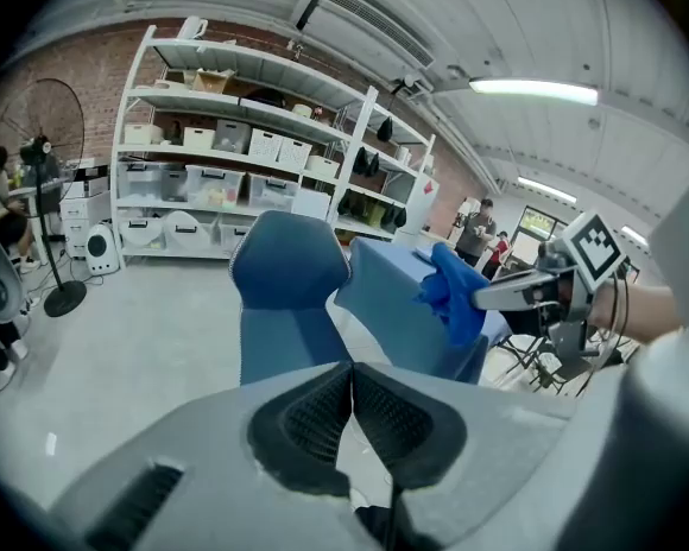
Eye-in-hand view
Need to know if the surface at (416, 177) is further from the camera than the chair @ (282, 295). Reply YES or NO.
YES

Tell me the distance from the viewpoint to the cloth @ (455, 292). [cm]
Looks like 21.5 cm.

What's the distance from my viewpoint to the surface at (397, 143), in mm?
Close to 2323 mm.

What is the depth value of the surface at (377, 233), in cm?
It's 230.9 cm away.

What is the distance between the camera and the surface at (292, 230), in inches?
27.3 in from the camera.

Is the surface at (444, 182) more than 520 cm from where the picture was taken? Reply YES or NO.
NO

